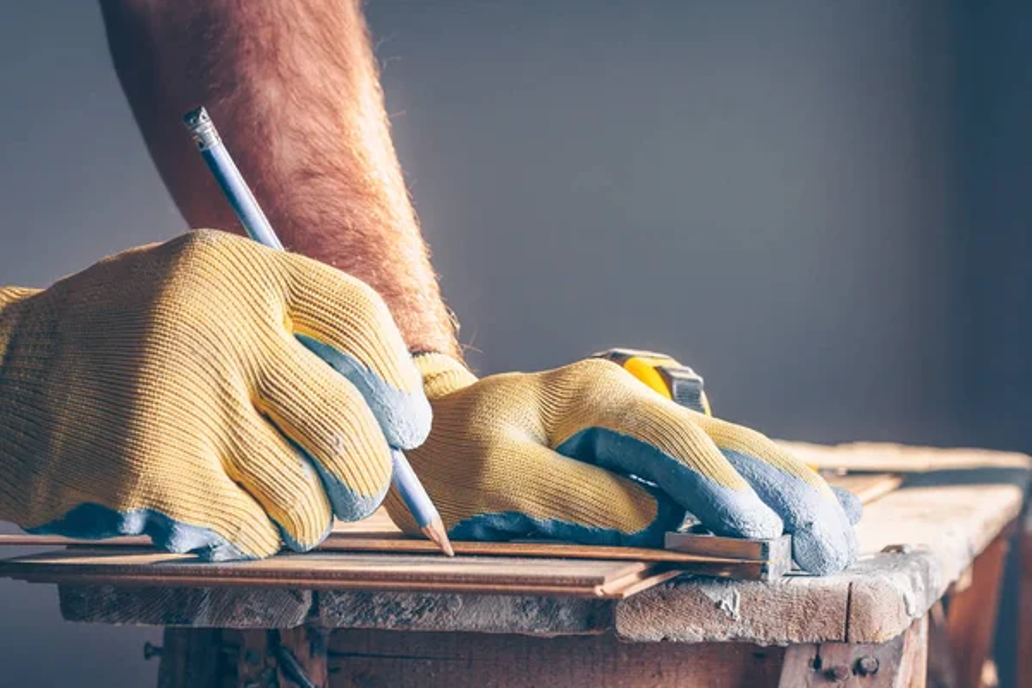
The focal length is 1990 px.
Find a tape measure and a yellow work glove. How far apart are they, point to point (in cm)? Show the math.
Tape measure: at (663, 375), depth ≈ 94.8 cm
Yellow work glove: at (595, 461), depth ≈ 82.9 cm
Offset across the image ≈ 5.0 cm
Depth offset = 94.8 − 82.9 = 11.9 cm
Straight-line distance = √(offset across the image² + depth offset²) = √(5.0² + 11.9²) = 12.9 cm
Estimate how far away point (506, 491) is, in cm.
80.8
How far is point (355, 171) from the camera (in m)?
1.174
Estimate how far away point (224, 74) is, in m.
1.196
